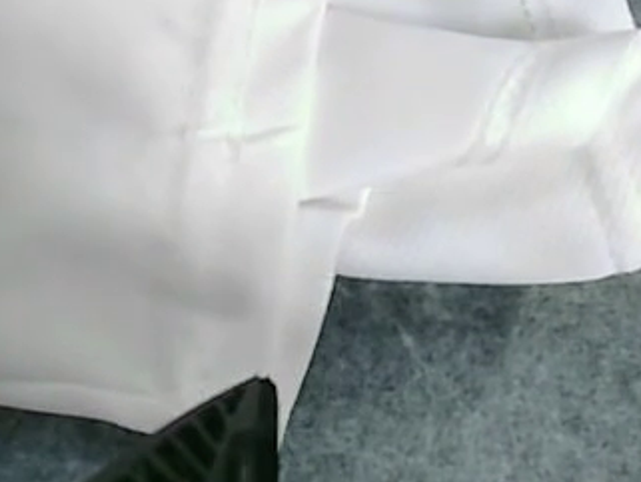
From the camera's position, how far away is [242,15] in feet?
0.529

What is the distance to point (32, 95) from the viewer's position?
0.490 feet

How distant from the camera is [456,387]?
0.157 m

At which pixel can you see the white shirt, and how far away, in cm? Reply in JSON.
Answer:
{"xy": [534, 145], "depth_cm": 15.5}

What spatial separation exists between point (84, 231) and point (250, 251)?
28mm

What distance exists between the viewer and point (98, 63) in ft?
0.490

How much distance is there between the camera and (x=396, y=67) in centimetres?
16.2

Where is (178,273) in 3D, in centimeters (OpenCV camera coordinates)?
(-2.4, 0.5, 15.4)

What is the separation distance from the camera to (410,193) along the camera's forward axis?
15.6cm

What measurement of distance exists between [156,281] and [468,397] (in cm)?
5.7

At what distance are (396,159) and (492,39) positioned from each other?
2.9 centimetres

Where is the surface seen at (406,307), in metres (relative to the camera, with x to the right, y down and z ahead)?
(0.015, 0.012, 0.159)

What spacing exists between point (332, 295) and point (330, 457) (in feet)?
0.091

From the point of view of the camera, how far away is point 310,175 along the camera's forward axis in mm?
157

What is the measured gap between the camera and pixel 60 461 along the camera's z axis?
0.504 ft
